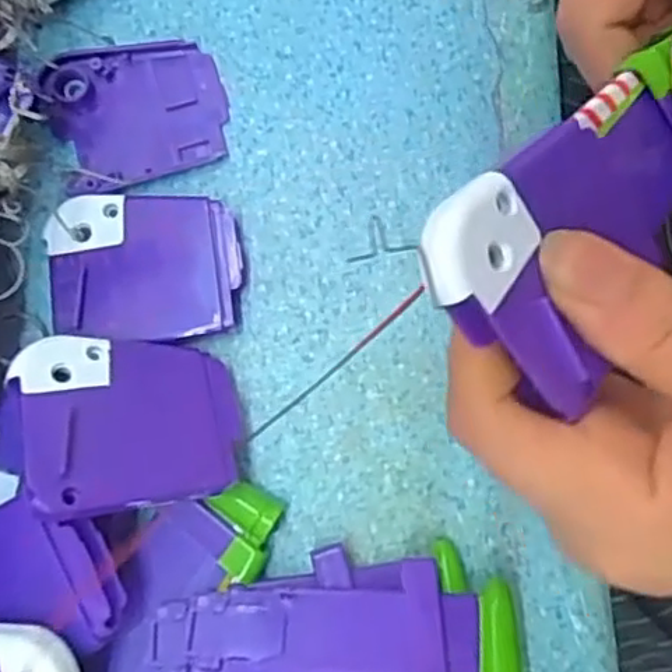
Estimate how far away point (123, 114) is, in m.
0.275
